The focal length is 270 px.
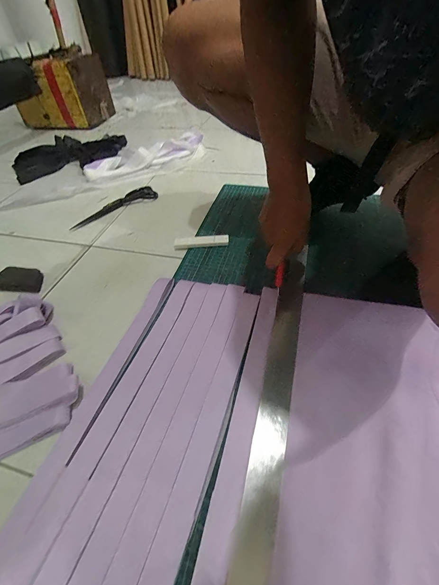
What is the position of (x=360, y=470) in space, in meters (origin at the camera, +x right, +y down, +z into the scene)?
(0.149, 0.189, 0.281)

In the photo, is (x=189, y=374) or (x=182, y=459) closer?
(x=182, y=459)

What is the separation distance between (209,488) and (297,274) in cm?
32.0

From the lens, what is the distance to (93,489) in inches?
11.13

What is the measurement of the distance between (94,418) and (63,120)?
1.337m

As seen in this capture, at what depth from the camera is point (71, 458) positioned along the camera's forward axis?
30.5cm

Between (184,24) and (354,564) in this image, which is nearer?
(354,564)

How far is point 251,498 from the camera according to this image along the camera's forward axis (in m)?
0.272

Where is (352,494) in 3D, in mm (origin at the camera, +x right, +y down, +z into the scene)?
(135, 205, 270)

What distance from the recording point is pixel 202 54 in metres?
0.464

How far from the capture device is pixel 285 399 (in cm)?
33.7

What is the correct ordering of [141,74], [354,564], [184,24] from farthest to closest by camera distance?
1. [141,74]
2. [184,24]
3. [354,564]

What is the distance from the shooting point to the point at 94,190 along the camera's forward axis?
762mm

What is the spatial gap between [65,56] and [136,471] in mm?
1520

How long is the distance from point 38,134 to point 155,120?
0.522m

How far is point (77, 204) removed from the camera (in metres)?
0.728

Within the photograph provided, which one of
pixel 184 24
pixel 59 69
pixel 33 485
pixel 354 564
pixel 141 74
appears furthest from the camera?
pixel 141 74

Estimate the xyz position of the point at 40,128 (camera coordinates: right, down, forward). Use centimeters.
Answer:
(-77.0, -70.2, 113.7)

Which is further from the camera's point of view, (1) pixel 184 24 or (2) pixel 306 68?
(1) pixel 184 24

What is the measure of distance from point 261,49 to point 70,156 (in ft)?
2.836

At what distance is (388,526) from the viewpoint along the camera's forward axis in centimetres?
25.0

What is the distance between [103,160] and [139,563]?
95.4 centimetres

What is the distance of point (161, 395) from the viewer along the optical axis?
34.7 centimetres
